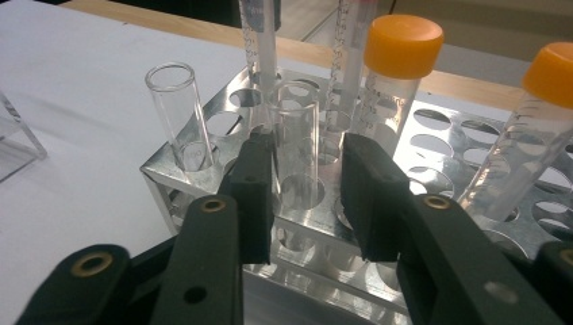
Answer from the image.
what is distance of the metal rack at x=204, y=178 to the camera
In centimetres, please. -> I'd estimate 11.6 cm.
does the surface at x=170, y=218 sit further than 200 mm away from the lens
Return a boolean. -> false
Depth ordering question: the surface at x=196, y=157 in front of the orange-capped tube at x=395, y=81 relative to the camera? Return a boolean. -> false
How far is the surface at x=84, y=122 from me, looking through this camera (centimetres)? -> It's 24.9 cm away.
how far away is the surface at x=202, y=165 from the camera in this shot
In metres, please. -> About 0.118 m.
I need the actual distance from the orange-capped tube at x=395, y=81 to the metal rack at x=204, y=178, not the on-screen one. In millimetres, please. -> About 77 mm, straight-line.
